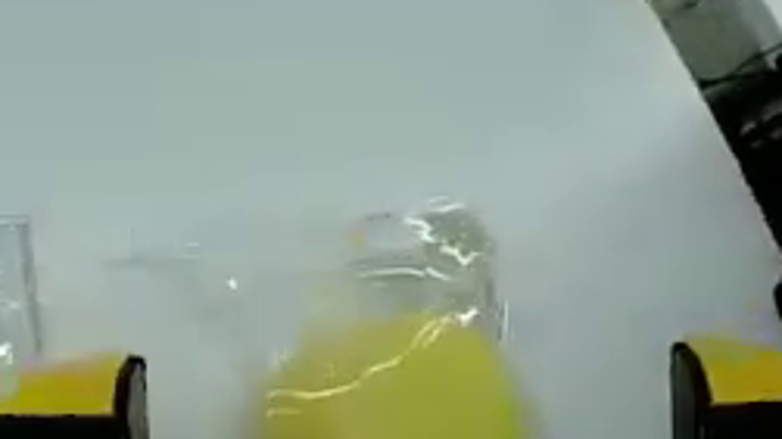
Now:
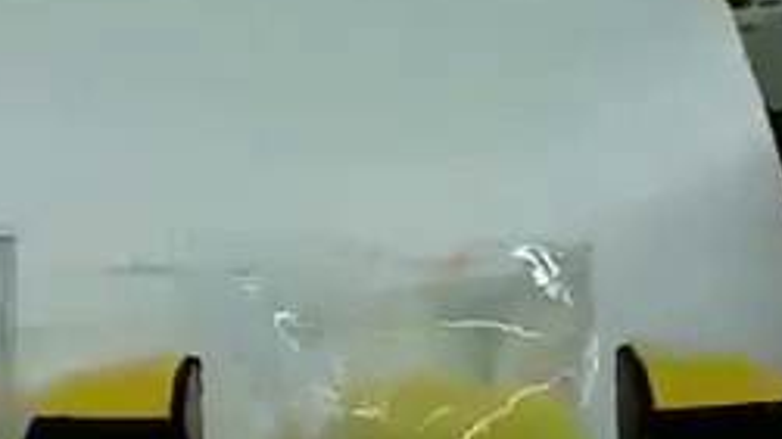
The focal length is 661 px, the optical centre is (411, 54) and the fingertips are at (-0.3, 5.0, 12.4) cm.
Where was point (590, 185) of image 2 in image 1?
[534, 165]
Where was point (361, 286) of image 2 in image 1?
[319, 264]
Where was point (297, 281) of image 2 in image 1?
[256, 267]
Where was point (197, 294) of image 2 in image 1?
[177, 281]
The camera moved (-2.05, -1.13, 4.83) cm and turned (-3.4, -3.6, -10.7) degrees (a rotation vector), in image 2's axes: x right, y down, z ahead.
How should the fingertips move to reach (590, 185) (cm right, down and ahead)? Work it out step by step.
In image 1: (534, 165)
Lens distortion: too large to triangulate
Estimated depth: about 27.4 cm
Right of the camera: about 7.7 cm
Down from the camera: about 5.6 cm
Offset = (right, down, depth) - fingertips = (7.7, 5.6, 27.4) - (-0.3, 5.0, 12.4) = (8.0, 0.6, 15.0) cm
If I closed now, would that point be between the fingertips? no
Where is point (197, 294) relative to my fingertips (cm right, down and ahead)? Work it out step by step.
In image 1: (177, 281)
Lens distortion: large, but it mostly cancels out here
With the camera's turn undone = (177, 281) rotated by (3.4, 3.6, 10.7) degrees = (193, 192)
Parallax in y = 192 - 294 = -102 px
Pixels from centre = 192 - 54 = 138 px
Depth = (focal length * move down - pixels from centre * move ahead) / parallax = (661 * (-1.13) - 138 * 4.83) / (-102) = (-746.93 - 666.54) / (-102) = -1413.47 / (-102) = 13.9 cm
Right of the camera: about -4.9 cm
Down from the camera: about 5.5 cm
Offset = (right, down, depth) - fingertips = (-4.9, 5.5, 13.9) - (-0.3, 5.0, 12.4) = (-4.6, 0.5, 1.5) cm
If I closed now, would that point be between the fingertips? maybe
